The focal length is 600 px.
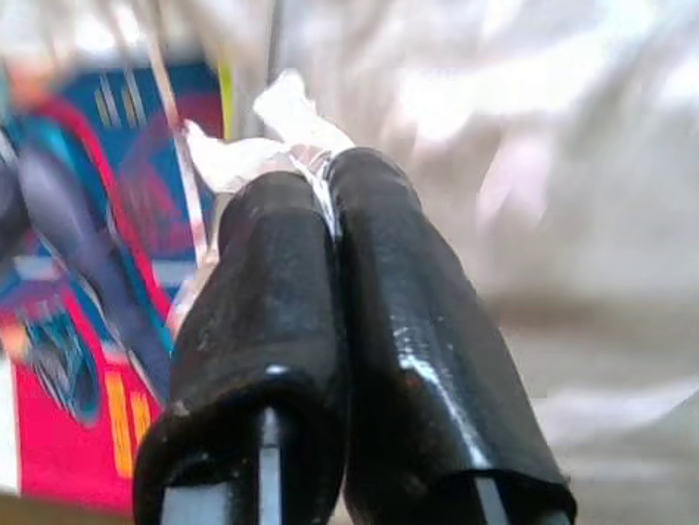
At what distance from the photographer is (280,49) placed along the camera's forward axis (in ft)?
0.730

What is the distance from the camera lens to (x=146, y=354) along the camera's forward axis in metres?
0.181

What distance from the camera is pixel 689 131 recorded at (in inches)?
7.65

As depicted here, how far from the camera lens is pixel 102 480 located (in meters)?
0.174

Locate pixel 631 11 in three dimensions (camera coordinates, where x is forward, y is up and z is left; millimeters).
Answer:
(209, 85, -95)

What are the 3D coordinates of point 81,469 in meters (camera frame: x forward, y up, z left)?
(0.176, -0.064, 0.082)

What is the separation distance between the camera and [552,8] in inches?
8.39

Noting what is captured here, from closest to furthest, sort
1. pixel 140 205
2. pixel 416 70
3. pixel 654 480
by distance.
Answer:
pixel 654 480 < pixel 140 205 < pixel 416 70

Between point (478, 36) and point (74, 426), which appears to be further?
point (478, 36)

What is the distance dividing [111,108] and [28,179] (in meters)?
0.039

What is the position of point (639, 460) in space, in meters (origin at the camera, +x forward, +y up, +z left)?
(0.171, -0.056, -0.081)

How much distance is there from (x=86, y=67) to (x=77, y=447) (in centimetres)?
13.1

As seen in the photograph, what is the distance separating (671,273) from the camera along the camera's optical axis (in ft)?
0.599

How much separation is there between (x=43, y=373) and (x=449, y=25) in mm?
183

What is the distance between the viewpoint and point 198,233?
0.612 feet

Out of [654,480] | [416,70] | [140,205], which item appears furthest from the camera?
[416,70]

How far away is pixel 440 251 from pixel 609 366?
12.5cm

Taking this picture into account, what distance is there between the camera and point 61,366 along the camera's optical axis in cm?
18.5

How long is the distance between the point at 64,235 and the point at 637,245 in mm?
184

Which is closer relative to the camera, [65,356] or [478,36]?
[65,356]

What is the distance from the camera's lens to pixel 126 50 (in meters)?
0.229

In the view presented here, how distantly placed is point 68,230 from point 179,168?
0.045 metres

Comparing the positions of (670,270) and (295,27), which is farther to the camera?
(295,27)
